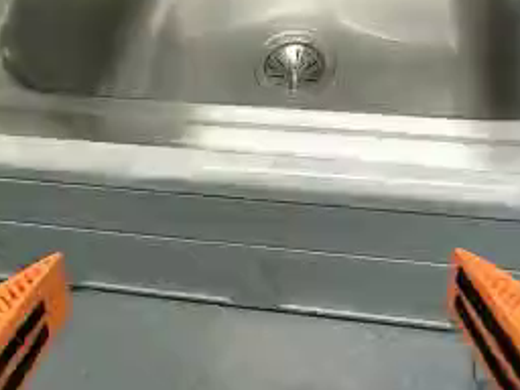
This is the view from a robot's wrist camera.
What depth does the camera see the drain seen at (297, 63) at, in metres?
roughly 0.682 m
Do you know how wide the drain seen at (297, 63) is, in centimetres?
roughly 9.1 cm
